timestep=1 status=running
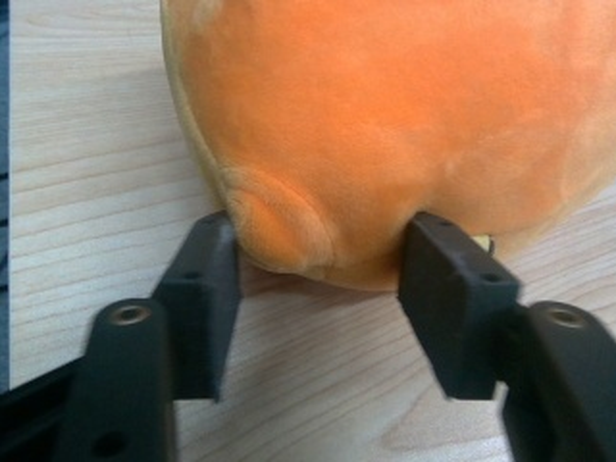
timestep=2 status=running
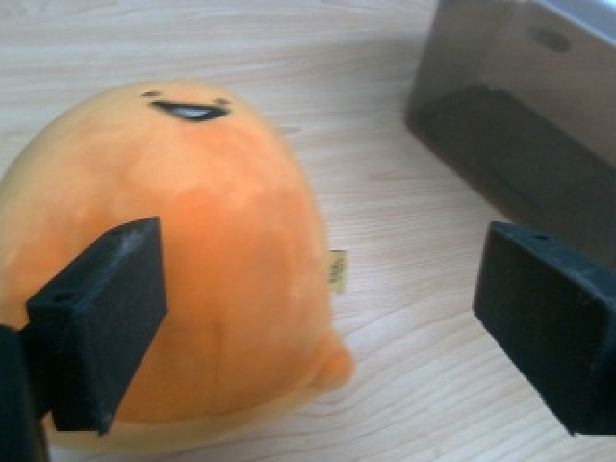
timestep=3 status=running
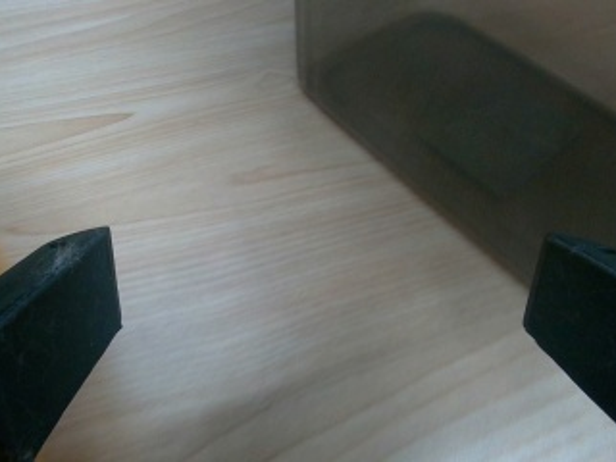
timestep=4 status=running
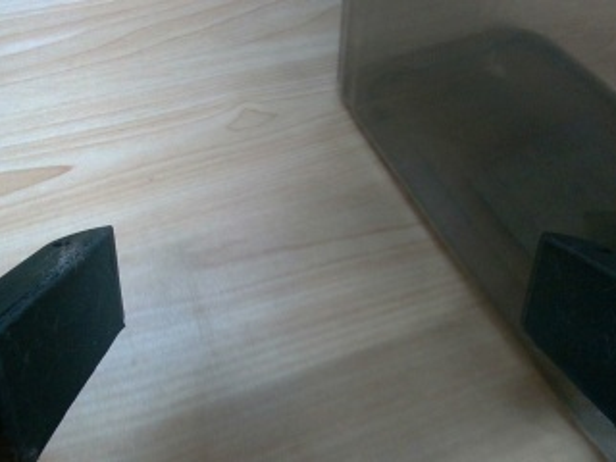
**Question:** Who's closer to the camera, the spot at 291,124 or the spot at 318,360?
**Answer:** The spot at 318,360.

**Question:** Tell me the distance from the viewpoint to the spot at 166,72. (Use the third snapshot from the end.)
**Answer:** Approx. 319mm.

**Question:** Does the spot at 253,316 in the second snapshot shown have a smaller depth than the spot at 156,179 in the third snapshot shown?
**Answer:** Yep.

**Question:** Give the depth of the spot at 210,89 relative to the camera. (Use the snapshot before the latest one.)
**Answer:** Approx. 211mm.

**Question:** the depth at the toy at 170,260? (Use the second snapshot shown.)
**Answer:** Approx. 97mm.

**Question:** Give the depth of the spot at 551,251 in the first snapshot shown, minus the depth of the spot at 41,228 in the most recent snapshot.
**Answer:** 23mm.

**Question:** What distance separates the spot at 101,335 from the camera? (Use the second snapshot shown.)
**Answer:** Approx. 66mm.

